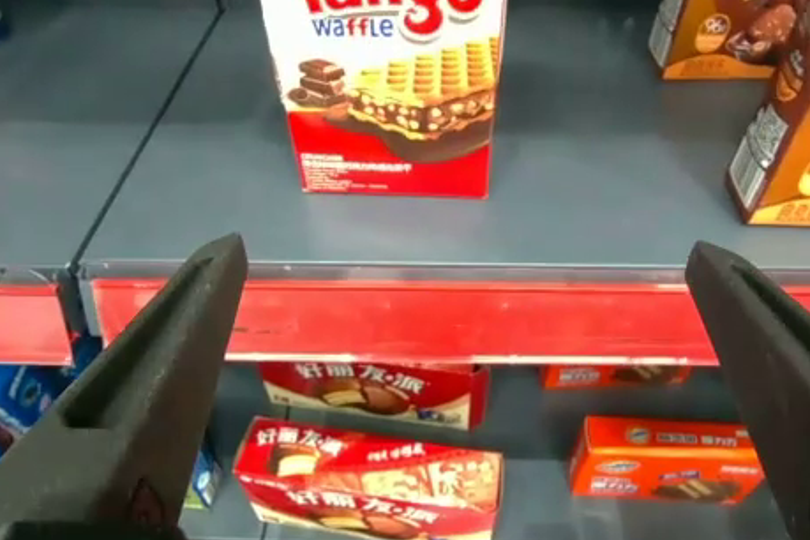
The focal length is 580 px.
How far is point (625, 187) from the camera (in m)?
0.334
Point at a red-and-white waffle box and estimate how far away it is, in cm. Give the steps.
Location: (429, 394)
Endpoints: (268, 392), (485, 397)
Size in pixels = sqrt((485 - 268)^2 + (397 - 392)^2) = 217 px
Real size: about 26.4 cm
Distance = focal length * real size / size in pixels = 580 * 26.4 / 217 = 70.6 cm
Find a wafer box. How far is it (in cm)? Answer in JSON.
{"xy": [662, 459], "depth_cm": 58.7}
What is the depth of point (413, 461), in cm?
54.9
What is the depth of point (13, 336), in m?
0.283
